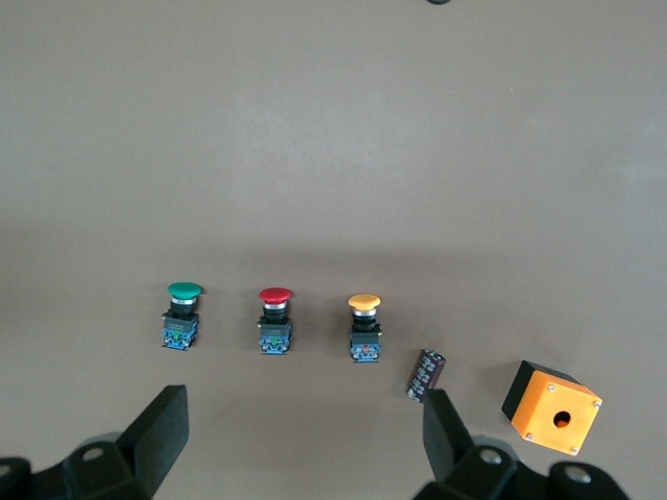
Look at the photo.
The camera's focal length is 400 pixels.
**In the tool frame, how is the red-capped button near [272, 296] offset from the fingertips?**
left: 6.3cm, down: 3.2cm and forward: 32.3cm

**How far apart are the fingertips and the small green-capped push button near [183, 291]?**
36.5cm

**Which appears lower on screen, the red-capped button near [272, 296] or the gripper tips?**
the gripper tips

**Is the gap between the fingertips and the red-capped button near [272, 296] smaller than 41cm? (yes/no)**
yes

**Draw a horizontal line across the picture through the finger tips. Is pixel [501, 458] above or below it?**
below

